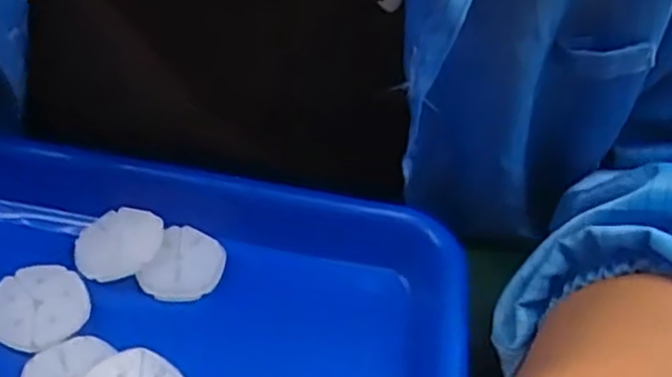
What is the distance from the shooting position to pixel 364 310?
12.77 inches

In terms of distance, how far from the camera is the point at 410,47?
0.275 meters

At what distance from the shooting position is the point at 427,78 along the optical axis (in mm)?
271

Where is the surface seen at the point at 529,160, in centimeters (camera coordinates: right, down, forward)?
(8.2, -1.2, 31.8)

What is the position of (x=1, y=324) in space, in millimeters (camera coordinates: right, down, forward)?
(-130, 53, 288)

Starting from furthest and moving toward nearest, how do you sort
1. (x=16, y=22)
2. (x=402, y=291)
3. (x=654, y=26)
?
(x=402, y=291), (x=16, y=22), (x=654, y=26)

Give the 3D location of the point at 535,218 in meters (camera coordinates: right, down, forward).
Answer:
(0.093, 0.014, 0.350)

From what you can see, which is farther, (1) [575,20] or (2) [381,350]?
(2) [381,350]

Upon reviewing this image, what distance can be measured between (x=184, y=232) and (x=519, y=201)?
0.493 feet

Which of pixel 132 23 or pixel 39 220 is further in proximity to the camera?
pixel 39 220

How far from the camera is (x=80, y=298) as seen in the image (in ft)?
0.982

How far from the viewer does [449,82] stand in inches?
10.70

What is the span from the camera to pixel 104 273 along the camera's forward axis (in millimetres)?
311

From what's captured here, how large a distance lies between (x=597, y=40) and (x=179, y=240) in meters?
0.189

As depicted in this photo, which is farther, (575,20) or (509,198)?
(509,198)

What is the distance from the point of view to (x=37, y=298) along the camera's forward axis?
0.297 m

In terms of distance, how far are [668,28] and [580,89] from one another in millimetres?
40

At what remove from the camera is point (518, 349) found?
27.4cm

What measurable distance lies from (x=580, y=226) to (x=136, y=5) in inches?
7.60

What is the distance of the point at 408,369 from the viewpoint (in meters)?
0.300

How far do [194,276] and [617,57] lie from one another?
188mm

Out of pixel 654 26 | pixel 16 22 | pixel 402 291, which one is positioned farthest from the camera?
pixel 402 291

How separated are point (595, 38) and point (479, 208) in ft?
0.341
